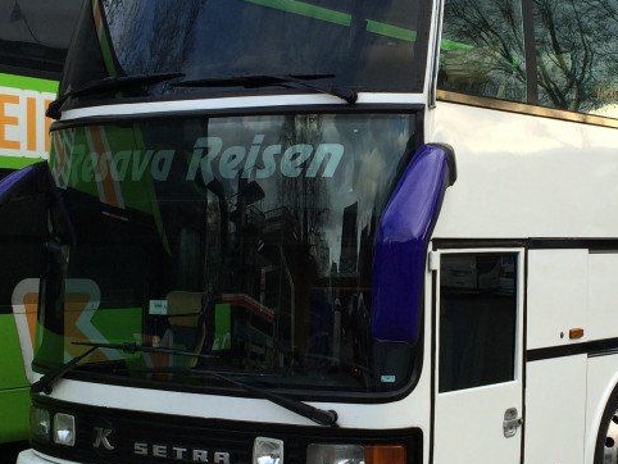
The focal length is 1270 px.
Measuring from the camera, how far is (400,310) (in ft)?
17.1

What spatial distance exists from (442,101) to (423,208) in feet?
2.20

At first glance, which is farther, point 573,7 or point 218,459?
point 573,7

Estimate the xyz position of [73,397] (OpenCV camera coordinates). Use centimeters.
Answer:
(-115, 81, 635)

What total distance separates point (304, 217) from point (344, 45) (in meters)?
0.80

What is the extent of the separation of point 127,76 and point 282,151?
106 centimetres

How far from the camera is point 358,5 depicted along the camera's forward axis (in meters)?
5.83

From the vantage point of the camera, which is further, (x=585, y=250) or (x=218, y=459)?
(x=585, y=250)

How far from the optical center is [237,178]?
5.81 m

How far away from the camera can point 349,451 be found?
547 centimetres

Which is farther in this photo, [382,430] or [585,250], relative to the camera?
[585,250]

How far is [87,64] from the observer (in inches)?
263

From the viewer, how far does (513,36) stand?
637 centimetres

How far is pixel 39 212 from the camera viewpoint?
30.0 ft

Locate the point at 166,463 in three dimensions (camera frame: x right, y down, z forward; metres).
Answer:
(-0.65, 1.06, 5.91)

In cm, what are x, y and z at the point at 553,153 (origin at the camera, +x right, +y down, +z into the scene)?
(126, -41, 650)

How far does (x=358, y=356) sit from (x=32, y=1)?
478 centimetres

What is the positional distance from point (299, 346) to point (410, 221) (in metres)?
0.82

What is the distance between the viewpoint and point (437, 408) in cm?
560

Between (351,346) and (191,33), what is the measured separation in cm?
177

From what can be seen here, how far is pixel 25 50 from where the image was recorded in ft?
29.8
